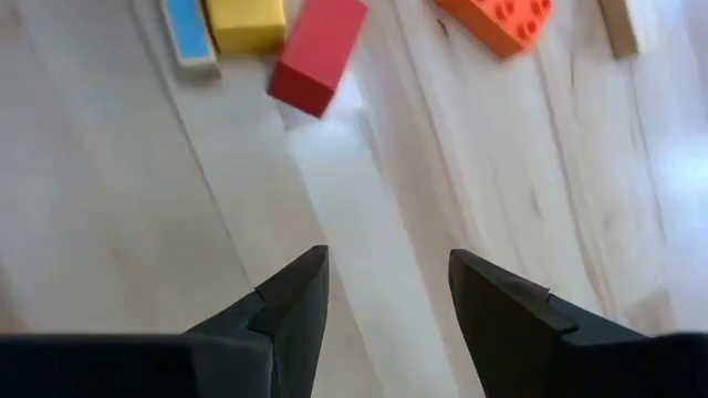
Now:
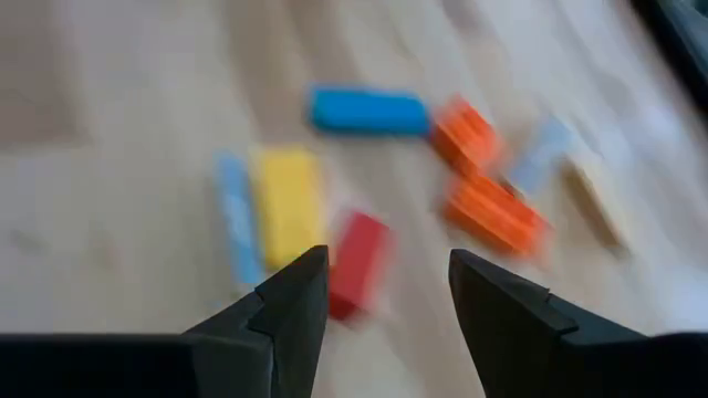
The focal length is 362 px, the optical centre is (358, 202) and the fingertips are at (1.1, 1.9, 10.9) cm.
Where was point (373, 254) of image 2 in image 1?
[352, 43]
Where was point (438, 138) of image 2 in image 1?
out of view
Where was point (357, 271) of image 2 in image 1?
[333, 59]
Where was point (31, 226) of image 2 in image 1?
out of view
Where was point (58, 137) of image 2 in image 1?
out of view
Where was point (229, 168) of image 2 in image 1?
out of view
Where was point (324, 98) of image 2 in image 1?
out of view
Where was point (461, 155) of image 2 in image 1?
out of view
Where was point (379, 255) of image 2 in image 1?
[357, 41]
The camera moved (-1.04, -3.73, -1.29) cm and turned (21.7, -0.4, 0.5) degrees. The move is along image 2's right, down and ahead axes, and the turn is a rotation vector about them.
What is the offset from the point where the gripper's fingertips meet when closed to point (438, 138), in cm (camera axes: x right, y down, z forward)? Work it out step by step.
Same point in image 1: out of view, so can't triangulate
Depth ≈ 24.2 cm
Right of the camera = (x - centre x) × depth / focal length = (438 - 358) × 24.2 / 362 = 5.3 cm
Down from the camera = (y - centre y) × depth / focal length = (138 - 202) × 24.2 / 362 = -4.3 cm
From the fingertips = (right, down, depth) - fingertips = (5.3, -4.3, 24.2) - (1.1, 1.9, 10.9) = (4.2, -6.2, 13.3) cm
Is that point where the fingertips would close? no
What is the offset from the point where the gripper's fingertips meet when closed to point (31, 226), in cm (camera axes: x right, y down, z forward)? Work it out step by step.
Same point in image 1: out of view, so can't triangulate
Depth ≈ 17.5 cm
Right of the camera ≈ -16.1 cm
Down from the camera ≈ 1.2 cm
From the fingertips = (right, down, depth) - fingertips = (-16.1, 1.2, 17.5) - (1.1, 1.9, 10.9) = (-17.2, -0.7, 6.6) cm
Is that point where the fingertips would close? no
